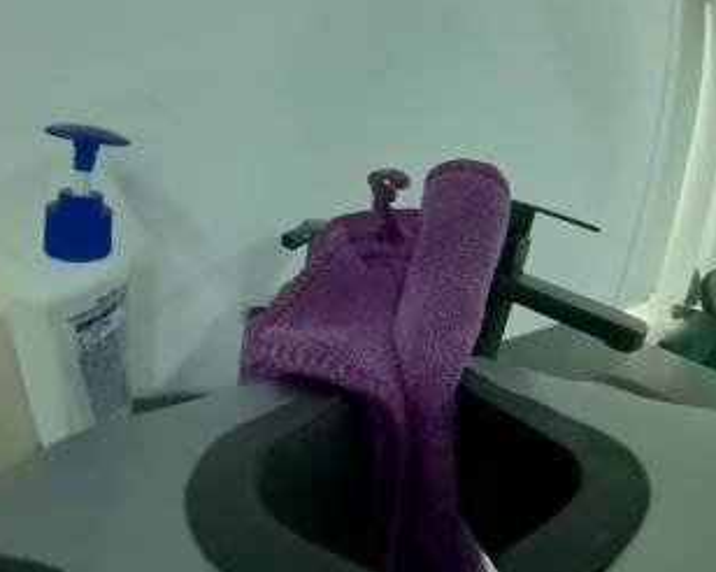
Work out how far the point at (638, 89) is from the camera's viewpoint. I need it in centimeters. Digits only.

44.7

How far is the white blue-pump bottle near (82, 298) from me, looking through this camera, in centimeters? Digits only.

12.9

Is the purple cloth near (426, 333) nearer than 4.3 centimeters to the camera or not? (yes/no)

No.

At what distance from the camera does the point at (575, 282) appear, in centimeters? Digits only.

53.9

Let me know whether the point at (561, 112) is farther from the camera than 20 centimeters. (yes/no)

Yes.

